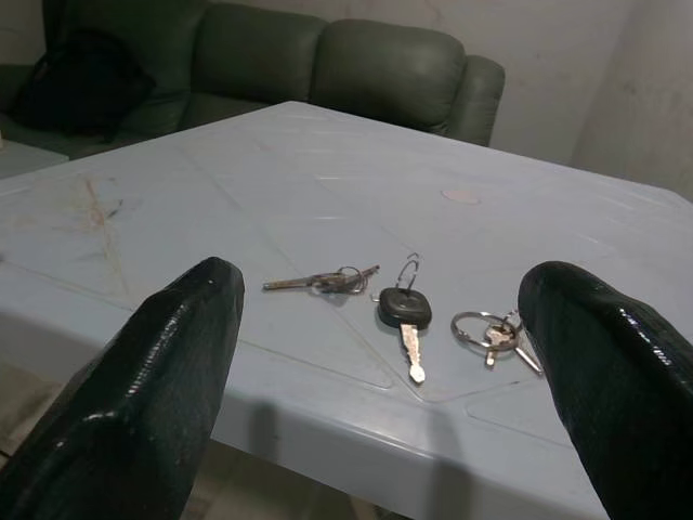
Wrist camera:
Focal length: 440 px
| range to pixel (276, 215) (millimetres) | 400 |
| closer: pixel (355, 181) or pixel (181, 350) | pixel (181, 350) |
| pixel (356, 440) depth from viewpoint (millimetres) | 196 |
| pixel (338, 260) depth (from camera) (millimetres) | 337 |
